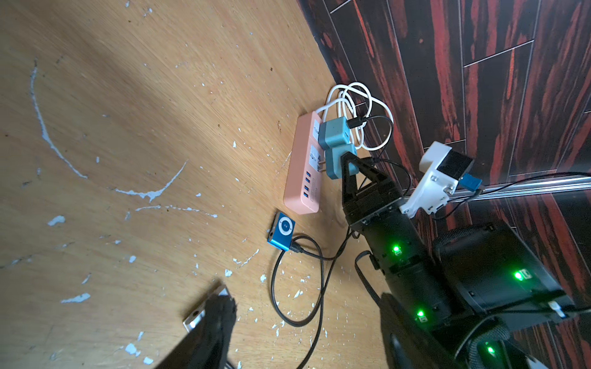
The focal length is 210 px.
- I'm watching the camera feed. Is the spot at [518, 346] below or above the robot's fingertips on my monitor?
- Below.
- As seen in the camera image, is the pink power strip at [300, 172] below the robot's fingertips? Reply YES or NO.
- NO.
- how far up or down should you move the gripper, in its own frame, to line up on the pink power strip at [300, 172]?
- Down by 0.032 meters.
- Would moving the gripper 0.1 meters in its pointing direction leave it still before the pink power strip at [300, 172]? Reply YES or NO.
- YES.
